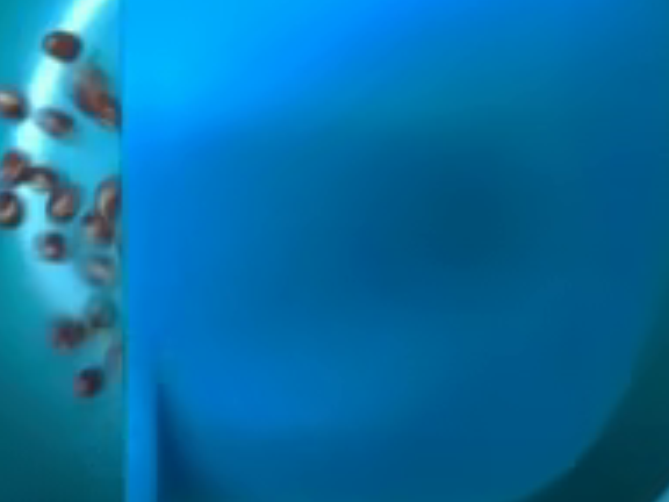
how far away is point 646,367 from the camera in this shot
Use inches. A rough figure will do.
Approximately 7 inches.
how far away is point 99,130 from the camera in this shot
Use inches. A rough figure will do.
Approximately 9 inches.
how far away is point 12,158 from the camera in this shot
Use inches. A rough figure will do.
Approximately 9 inches.
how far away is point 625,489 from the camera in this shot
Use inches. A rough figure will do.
Approximately 7 inches.
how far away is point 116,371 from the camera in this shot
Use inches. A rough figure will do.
Approximately 9 inches.
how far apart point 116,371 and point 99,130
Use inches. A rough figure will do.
2 inches
